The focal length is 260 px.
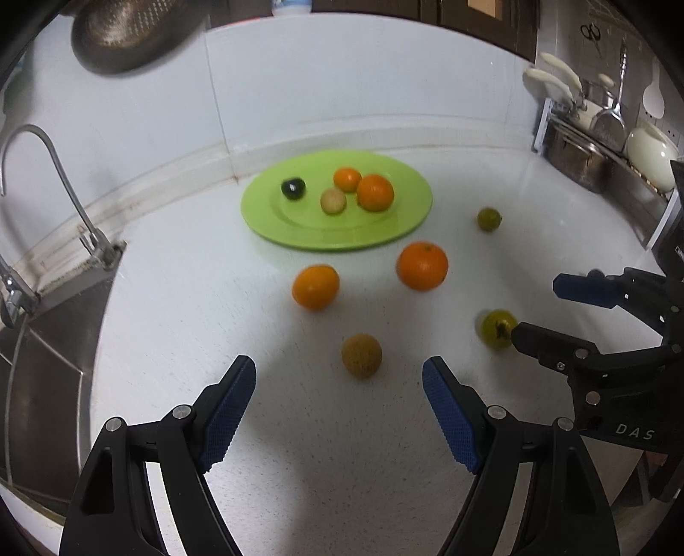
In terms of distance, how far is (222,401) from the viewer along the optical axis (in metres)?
0.08

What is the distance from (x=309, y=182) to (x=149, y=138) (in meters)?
0.26

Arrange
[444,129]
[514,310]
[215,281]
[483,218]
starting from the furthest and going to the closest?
[444,129], [483,218], [215,281], [514,310]

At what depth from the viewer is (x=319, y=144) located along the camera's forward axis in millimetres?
365

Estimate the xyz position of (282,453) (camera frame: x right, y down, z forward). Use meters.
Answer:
(-0.034, 0.100, 0.135)

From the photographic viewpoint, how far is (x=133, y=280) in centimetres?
23.5

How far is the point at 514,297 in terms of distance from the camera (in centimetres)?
20.0

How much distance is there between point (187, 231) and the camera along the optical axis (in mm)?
283

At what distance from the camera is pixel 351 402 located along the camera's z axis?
155mm

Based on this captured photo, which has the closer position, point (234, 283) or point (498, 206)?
point (234, 283)

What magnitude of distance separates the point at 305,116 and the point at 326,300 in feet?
1.01

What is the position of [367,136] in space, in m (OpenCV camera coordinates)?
(0.047, -0.250, 0.376)

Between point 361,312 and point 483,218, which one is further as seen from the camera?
point 483,218

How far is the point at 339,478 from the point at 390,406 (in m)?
0.06

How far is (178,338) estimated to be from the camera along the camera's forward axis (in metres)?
0.19

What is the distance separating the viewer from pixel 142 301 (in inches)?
8.46

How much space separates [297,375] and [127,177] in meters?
0.40

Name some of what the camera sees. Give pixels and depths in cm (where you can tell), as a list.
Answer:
- dark fruit (293, 189): 28.0 cm
- big orange (375, 192): 24.9 cm
- green plate (265, 223): 25.0 cm
- brown fruit (361, 356): 15.4 cm
- colander (124, 38)
- small orange (347, 178): 28.3 cm
